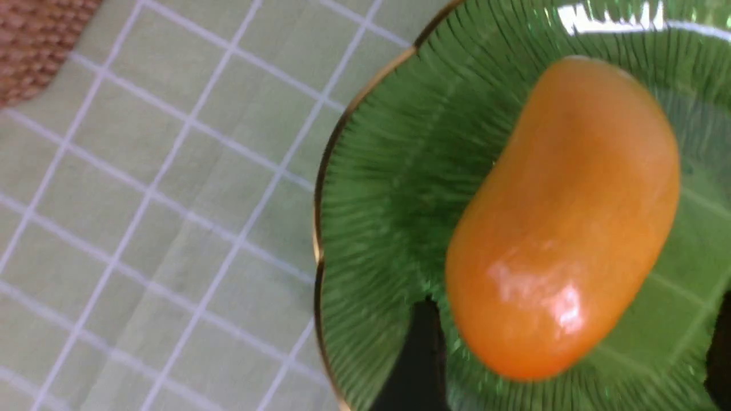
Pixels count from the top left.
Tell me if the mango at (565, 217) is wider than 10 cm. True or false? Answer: false
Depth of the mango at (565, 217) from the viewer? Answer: Roughly 0.153 m.
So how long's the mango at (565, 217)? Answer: About 0.102 m.
